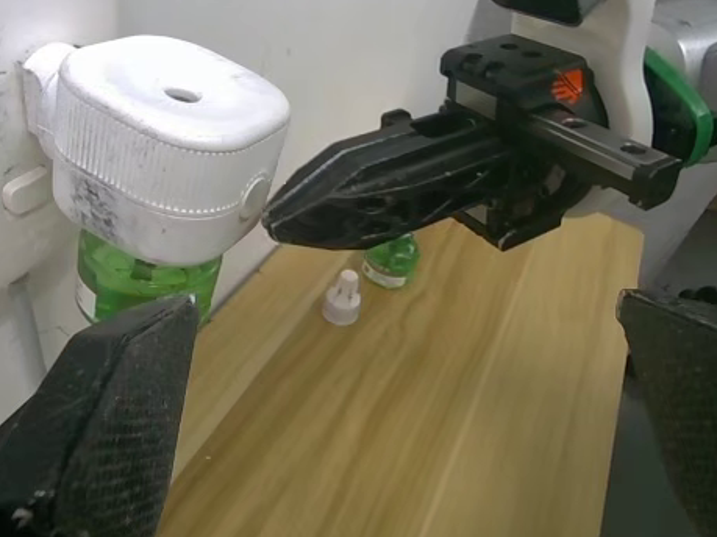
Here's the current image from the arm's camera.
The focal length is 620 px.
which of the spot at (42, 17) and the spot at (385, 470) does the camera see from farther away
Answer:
The spot at (385, 470).
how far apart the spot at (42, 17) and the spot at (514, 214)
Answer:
About 16 centimetres.
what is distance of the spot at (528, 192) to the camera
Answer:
About 20 centimetres.
